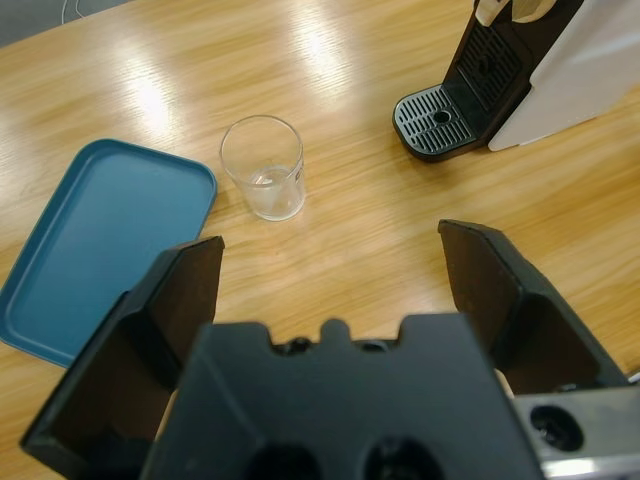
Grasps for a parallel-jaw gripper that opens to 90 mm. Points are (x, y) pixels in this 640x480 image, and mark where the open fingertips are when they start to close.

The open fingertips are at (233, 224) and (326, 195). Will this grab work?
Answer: No

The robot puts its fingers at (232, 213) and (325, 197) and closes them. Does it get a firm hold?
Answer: No

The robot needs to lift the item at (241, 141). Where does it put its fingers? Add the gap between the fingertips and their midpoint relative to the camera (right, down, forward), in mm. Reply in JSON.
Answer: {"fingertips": [[218, 172], [309, 147]], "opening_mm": 90, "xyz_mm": [-60, -95, 284]}

